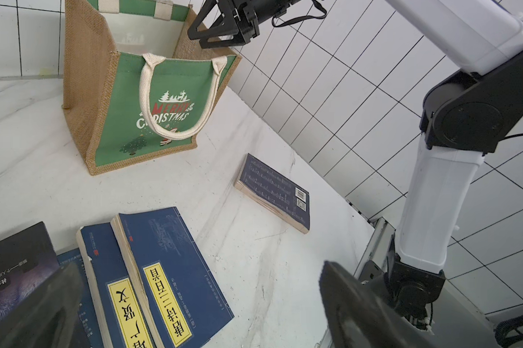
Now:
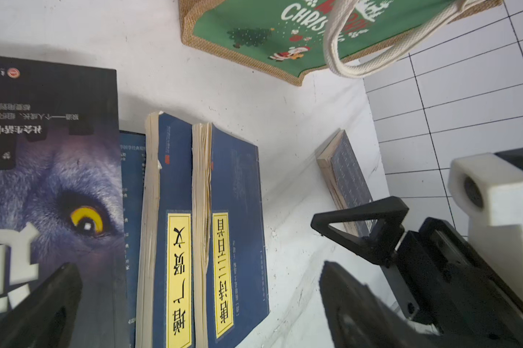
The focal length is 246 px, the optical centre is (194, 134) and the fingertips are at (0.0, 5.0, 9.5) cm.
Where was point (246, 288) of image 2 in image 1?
[197, 306]
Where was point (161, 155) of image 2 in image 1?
[90, 252]
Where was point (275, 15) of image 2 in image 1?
[135, 129]
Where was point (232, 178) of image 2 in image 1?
[156, 238]
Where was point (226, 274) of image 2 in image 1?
[171, 303]
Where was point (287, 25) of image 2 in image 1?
[147, 128]
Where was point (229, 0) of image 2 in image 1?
[102, 138]
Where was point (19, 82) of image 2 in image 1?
out of view
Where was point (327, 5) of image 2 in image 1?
[157, 109]
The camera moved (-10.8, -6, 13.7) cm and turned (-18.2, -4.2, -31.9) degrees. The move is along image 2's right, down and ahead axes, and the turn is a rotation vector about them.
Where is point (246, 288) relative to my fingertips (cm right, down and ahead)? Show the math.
Match in image 1: (197, 306)
Lens distortion: small
Without the rotation = (197, 306) rotated by (18.2, 4.2, 31.9) degrees = (154, 195)
Disparity in y = 195 - 288 = -93 px
Pixels from centre = 195 - 134 = 61 px
Depth = (focal length · move down - pixels from centre · move ahead) / disparity = (246 · (-6) - 61 · 13.7) / (-93) = (-1476 - 835.7) / (-93) = -2311.7 / (-93) = 24.9 cm
Right of the camera ≈ 5.2 cm
Down from the camera ≈ 14.6 cm
From the fingertips = (right, down, depth) - fingertips = (5.2, 14.6, 24.9) - (0.0, 5.0, 9.5) = (5.2, 9.6, 15.4) cm
Between the fingers? no
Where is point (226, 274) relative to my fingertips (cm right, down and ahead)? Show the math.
Match in image 1: (171, 303)
Lens distortion: small
Without the rotation = (171, 303) rotated by (18.2, 4.2, 31.9) degrees = (136, 181)
Disparity in y = 181 - 274 = -93 px
Pixels from centre = 181 - 134 = 47 px
Depth = (focal length · move down - pixels from centre · move ahead) / disparity = (246 · (-6) - 47 · 13.7) / (-93) = (-1476 - 643.9) / (-93) = -2119.9 / (-93) = 22.8 cm
Right of the camera ≈ 2.9 cm
Down from the camera ≈ 12.2 cm
From the fingertips = (right, down, depth) - fingertips = (2.9, 12.2, 22.8) - (0.0, 5.0, 9.5) = (2.9, 7.2, 13.3) cm
Between the fingers? no
